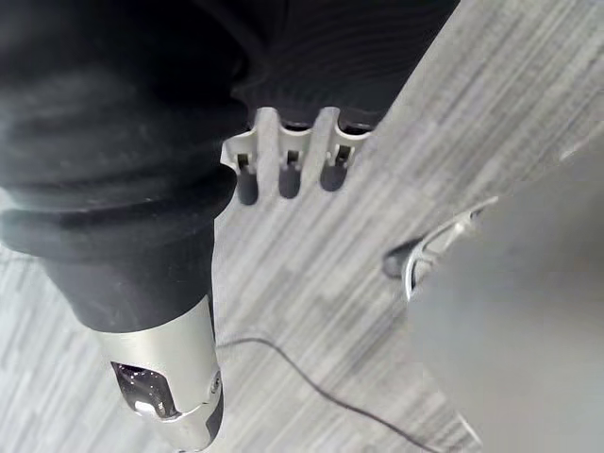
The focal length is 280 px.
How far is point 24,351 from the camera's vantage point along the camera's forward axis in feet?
3.448

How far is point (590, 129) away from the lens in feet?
1.473

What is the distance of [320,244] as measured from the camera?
24.29 inches

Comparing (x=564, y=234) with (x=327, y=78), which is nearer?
(x=327, y=78)

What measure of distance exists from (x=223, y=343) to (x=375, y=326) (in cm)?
37.8

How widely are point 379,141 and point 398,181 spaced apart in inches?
3.59

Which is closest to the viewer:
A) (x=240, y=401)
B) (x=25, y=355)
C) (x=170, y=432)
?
(x=170, y=432)

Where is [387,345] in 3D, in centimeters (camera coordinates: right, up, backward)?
(18.6, -21.6, -56.6)

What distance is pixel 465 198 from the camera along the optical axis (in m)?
0.515

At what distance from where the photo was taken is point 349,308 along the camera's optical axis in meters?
0.594

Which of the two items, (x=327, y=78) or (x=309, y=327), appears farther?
(x=309, y=327)

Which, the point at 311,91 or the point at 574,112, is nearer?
the point at 311,91

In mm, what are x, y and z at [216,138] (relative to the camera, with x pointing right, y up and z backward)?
(-13, 17, -49)

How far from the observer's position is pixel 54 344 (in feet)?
3.204

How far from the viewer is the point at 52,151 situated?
3.8 centimetres

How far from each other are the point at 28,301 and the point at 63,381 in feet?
1.083

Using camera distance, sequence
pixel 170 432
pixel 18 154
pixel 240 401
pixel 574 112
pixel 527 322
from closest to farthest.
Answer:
1. pixel 18 154
2. pixel 170 432
3. pixel 527 322
4. pixel 574 112
5. pixel 240 401

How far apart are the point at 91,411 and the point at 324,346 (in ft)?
2.746

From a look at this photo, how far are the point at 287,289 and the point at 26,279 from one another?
105.3cm

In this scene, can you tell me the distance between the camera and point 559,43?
462mm

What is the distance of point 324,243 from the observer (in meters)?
0.614

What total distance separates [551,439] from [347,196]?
49.6 cm

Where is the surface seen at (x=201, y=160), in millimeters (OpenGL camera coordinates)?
(-16, 13, -48)
